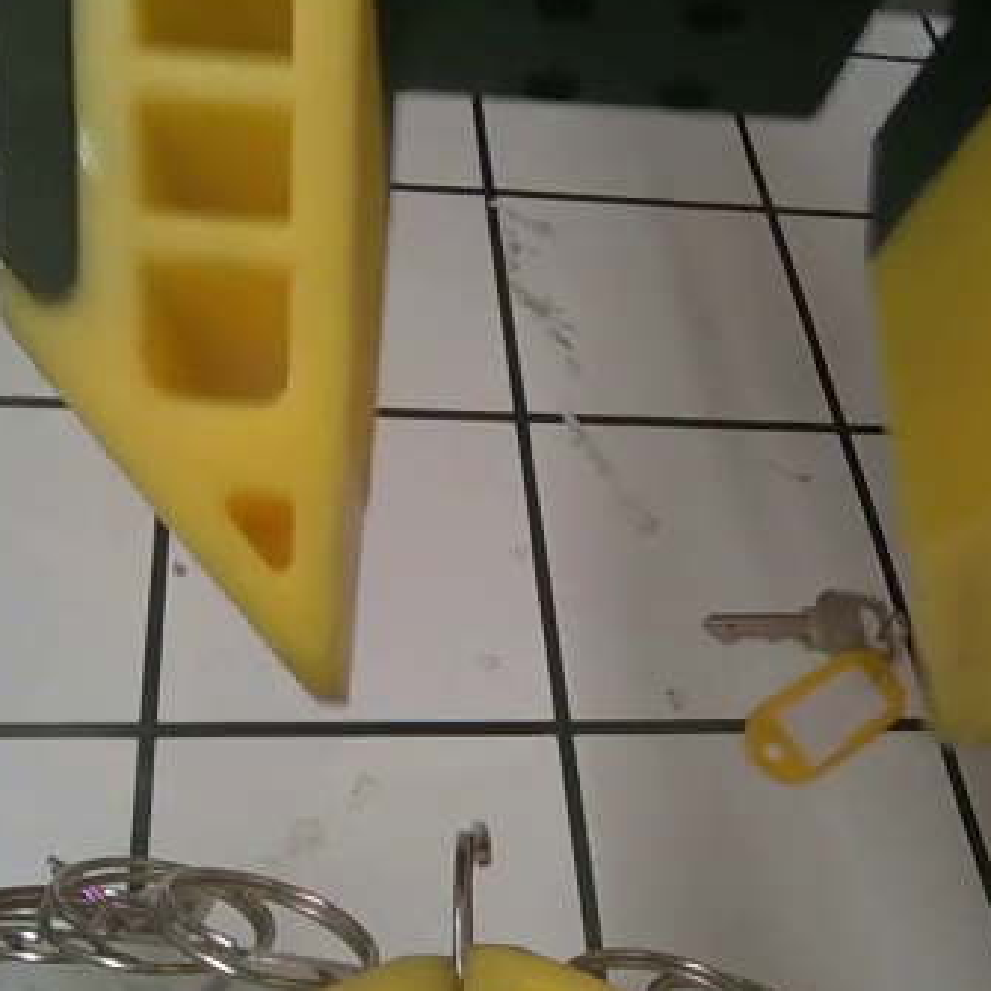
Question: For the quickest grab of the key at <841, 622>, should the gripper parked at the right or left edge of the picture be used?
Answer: right

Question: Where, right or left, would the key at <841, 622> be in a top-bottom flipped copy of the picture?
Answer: right

